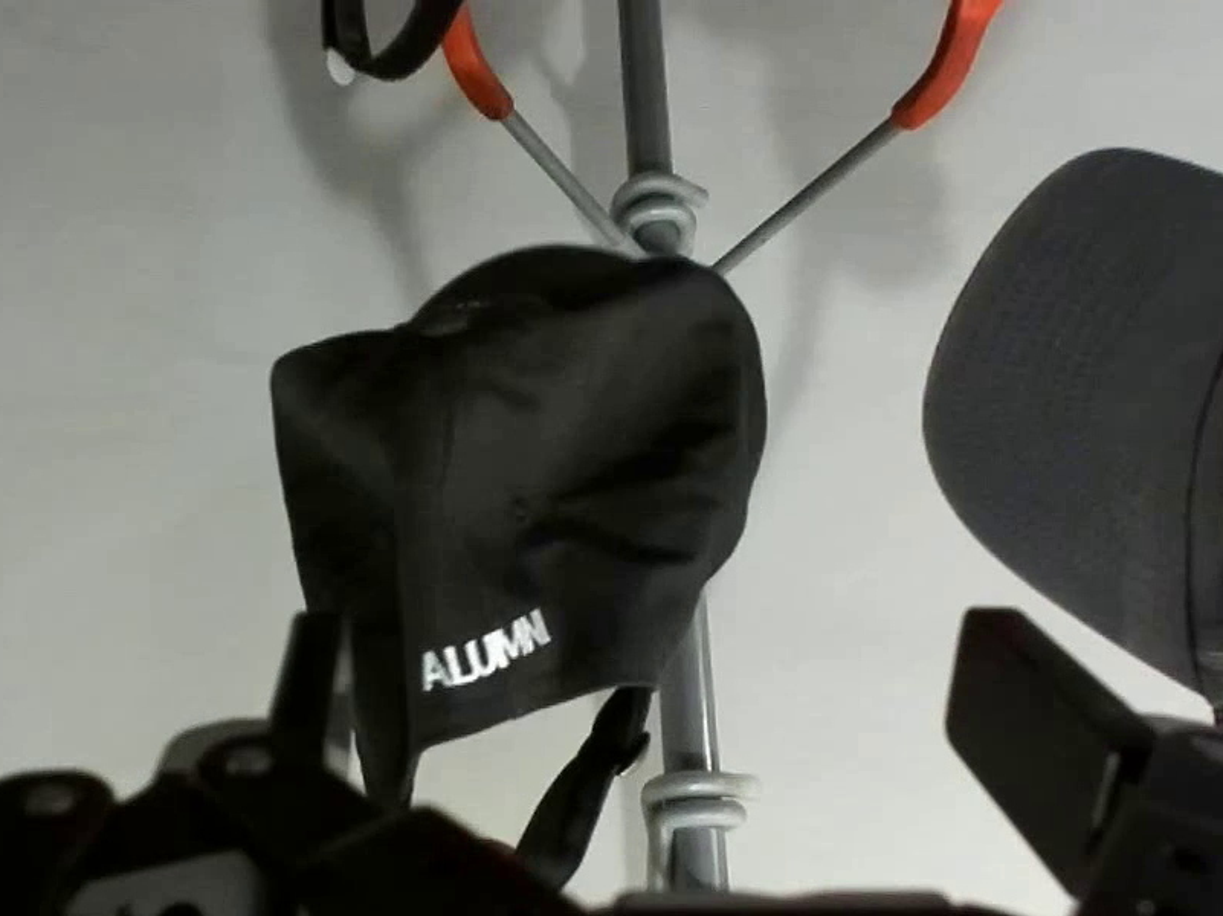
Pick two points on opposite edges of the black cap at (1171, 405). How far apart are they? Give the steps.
Real size: about 15.2 cm
Opposite edges: (1171, 161), (1171, 675)
Size in the image = 675 - 161 = 514 px
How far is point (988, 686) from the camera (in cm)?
15.1
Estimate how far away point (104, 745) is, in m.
0.73
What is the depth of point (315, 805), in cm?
10.8
